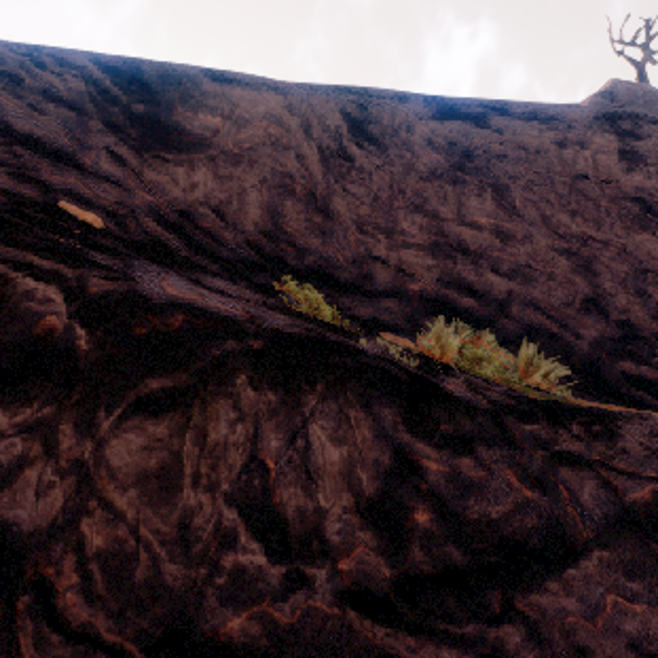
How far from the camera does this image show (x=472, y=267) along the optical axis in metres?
8.06

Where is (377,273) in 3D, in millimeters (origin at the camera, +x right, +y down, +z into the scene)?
(540, -639, 7404)

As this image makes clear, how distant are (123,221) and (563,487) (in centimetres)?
373

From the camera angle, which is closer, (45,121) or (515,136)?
(45,121)

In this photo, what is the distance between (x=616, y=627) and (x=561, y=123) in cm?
902

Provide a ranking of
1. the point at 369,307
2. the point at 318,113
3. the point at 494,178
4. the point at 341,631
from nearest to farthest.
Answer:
the point at 341,631, the point at 369,307, the point at 318,113, the point at 494,178

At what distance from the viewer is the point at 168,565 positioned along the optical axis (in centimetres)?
301

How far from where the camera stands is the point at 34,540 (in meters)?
2.84

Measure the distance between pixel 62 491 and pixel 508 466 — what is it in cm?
247

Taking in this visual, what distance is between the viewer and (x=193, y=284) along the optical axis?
170 inches

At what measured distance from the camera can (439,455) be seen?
401 cm

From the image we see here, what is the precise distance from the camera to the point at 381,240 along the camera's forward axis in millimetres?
7943

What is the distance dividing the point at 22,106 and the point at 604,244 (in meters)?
7.14

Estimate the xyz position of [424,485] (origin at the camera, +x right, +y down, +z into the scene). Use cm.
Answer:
(52, 82, 380)

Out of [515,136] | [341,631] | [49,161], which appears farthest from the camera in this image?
[515,136]

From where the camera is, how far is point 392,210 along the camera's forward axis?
8.37 m

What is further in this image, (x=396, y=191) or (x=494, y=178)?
(x=494, y=178)

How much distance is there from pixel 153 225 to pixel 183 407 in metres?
2.66

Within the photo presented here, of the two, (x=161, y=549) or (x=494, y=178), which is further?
(x=494, y=178)

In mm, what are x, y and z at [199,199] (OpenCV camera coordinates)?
(-1281, -1314, 6662)

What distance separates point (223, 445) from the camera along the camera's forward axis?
3429 mm

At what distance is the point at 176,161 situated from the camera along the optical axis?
22.7 ft

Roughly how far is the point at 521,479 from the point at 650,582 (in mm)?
806
